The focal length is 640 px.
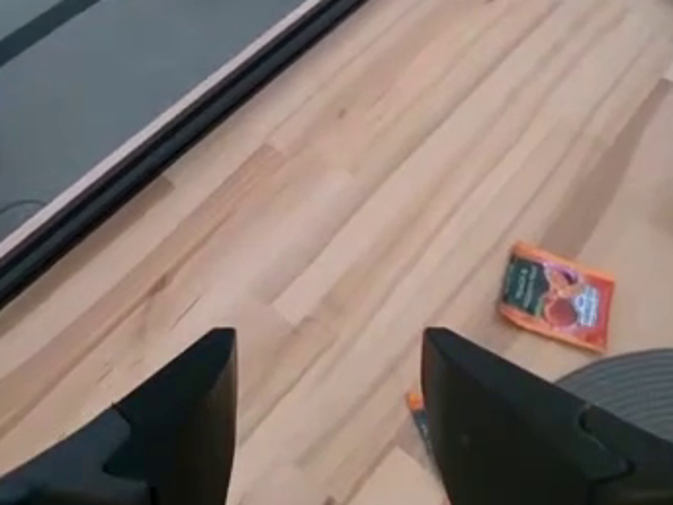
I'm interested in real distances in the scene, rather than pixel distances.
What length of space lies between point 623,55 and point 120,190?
1.510 feet

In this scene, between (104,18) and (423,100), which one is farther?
(104,18)

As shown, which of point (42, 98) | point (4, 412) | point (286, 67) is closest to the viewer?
point (4, 412)

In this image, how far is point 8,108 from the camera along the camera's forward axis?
1483 mm

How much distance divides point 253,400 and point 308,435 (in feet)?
0.134

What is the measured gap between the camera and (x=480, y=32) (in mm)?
588

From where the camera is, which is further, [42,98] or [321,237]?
[42,98]

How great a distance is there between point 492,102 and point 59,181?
1154 mm

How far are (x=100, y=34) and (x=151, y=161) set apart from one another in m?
1.381

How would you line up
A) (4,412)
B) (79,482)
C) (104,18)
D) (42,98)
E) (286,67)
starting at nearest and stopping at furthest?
(79,482)
(4,412)
(286,67)
(42,98)
(104,18)

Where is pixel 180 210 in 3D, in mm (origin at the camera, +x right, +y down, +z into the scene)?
(-115, -31, 458)

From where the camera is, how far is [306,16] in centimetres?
54.7

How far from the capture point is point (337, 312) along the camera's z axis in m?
0.437

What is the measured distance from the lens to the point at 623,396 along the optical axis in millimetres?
436

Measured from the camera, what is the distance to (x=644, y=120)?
0.561 m

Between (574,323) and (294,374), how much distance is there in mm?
197

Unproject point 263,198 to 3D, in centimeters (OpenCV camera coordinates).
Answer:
(-5.6, -4.0, 47.2)

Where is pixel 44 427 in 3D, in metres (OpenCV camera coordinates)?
(-0.180, 0.108, 0.372)

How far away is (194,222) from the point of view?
0.455 metres

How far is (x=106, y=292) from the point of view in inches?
16.51

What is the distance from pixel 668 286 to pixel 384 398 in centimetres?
23.1

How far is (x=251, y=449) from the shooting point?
386 millimetres
